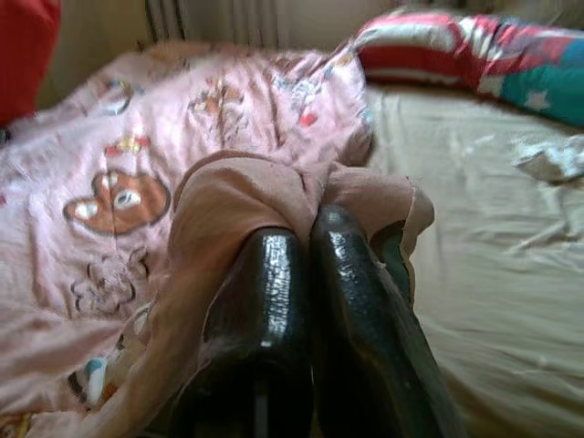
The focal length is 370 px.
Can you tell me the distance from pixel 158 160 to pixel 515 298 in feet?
2.338

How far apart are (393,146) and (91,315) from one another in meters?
0.708

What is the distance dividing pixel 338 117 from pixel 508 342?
0.660m

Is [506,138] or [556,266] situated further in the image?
[506,138]

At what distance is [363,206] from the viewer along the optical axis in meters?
0.111

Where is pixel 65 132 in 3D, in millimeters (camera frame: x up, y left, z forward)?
(194, 517, 842)

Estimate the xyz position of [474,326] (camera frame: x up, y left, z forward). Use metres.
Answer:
(-0.144, -0.245, 0.469)

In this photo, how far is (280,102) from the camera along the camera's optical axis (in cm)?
100.1

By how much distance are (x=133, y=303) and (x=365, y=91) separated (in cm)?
85.2

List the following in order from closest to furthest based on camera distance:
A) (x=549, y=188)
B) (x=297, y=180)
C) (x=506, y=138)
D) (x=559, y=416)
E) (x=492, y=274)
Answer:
(x=297, y=180) → (x=559, y=416) → (x=492, y=274) → (x=549, y=188) → (x=506, y=138)

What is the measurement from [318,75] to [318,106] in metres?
0.246

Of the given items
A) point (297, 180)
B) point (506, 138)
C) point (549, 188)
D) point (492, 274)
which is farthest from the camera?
point (506, 138)

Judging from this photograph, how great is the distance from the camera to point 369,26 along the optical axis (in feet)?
3.902

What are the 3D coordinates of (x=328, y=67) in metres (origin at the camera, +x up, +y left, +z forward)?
(0.498, -0.136, 1.212)

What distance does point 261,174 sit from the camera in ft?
0.315

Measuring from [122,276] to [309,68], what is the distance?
987 millimetres

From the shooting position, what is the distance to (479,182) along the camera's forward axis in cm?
74.2

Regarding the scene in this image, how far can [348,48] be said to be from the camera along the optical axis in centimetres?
121.1

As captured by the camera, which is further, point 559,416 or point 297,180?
point 559,416

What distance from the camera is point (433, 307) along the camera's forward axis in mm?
494

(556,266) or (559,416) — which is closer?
(559,416)

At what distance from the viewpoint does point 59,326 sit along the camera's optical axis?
0.478m

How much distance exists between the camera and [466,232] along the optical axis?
620 millimetres
